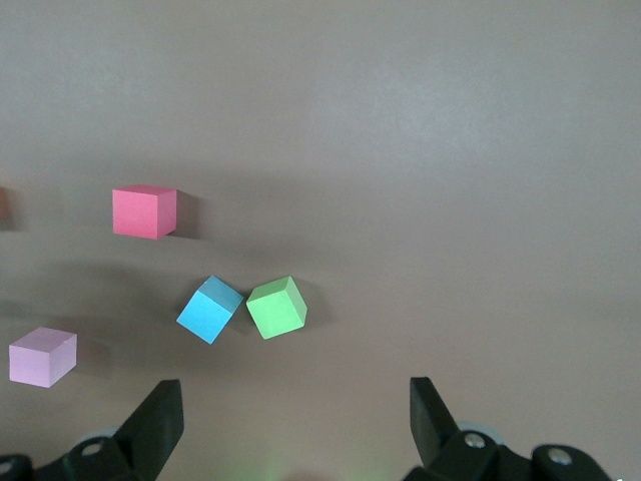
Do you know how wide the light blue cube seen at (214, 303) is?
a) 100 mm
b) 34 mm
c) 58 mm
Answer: c
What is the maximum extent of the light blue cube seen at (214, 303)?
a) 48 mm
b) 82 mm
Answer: b
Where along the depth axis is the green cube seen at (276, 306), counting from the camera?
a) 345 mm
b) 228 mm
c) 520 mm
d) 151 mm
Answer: c
